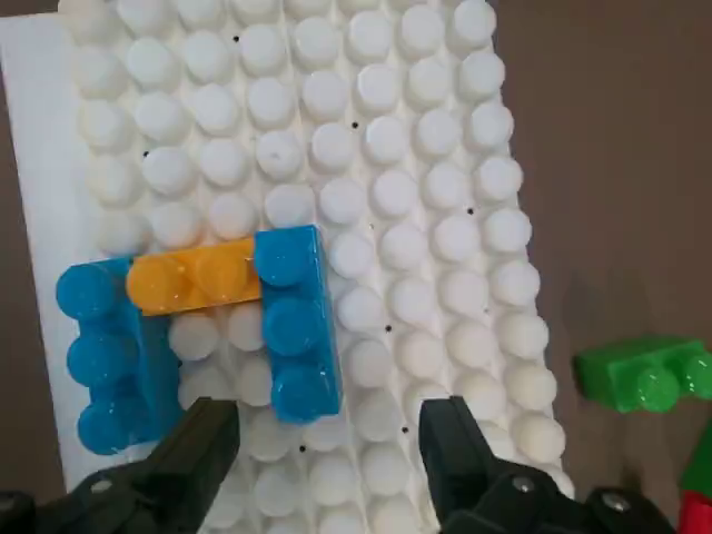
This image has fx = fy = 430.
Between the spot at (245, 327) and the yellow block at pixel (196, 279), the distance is 5.2 cm.
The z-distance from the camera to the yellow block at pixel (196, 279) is 19.7 cm.
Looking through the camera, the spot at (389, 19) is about 25.5 cm away.
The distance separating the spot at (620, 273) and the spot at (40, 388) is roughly 38.3 cm.
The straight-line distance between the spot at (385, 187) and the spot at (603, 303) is 17.6 cm.
